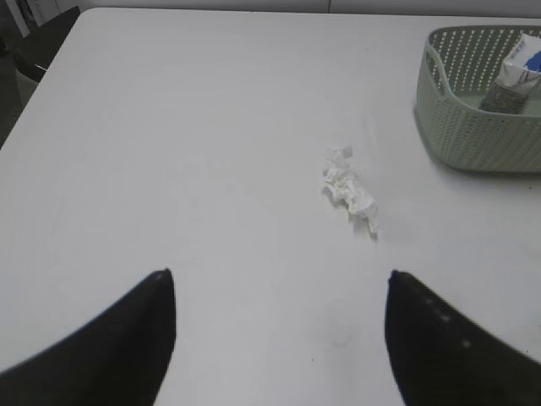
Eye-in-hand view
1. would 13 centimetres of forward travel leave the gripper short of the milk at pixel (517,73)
yep
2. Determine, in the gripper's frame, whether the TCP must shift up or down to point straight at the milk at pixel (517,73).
up
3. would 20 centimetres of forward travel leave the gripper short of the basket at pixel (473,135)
yep
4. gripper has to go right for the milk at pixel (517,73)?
yep
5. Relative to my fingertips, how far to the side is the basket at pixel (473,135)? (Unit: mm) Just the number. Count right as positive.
+189
